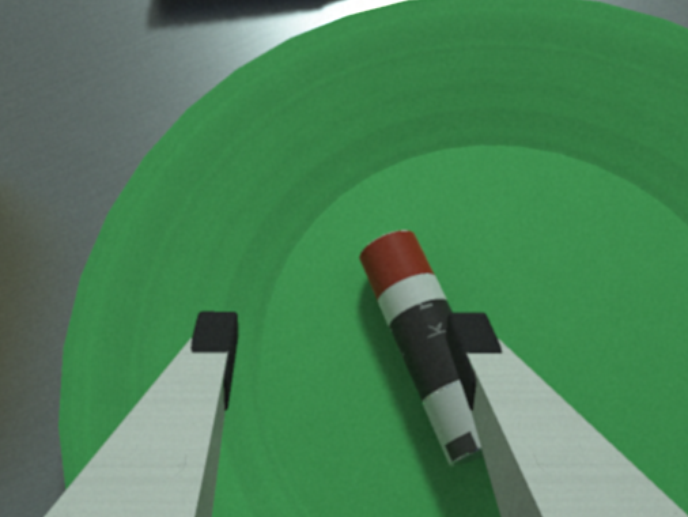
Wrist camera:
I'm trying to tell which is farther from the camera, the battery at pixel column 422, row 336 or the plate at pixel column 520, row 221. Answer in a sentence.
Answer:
Of the battery at pixel column 422, row 336 and the plate at pixel column 520, row 221, the one sitting further away is the plate.
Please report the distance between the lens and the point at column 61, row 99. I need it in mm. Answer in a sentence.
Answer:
The camera sees the point at column 61, row 99 at a depth of 264 millimeters.
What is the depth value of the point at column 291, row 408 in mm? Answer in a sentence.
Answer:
The distance from the camera to the point at column 291, row 408 is 209 millimeters.
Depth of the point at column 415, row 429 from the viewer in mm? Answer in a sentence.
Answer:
The z-distance from the camera to the point at column 415, row 429 is 206 millimeters.
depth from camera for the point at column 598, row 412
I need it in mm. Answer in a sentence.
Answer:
The distance from the camera to the point at column 598, row 412 is 207 millimeters.
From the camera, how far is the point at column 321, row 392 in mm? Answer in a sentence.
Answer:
The depth of the point at column 321, row 392 is 211 millimeters.
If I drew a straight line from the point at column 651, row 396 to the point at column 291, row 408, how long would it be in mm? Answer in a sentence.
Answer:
The direct distance between the point at column 651, row 396 and the point at column 291, row 408 works out to 101 millimeters.
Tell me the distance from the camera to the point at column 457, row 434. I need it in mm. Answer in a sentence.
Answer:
From the viewpoint of this photo, the point at column 457, row 434 is 189 millimeters away.
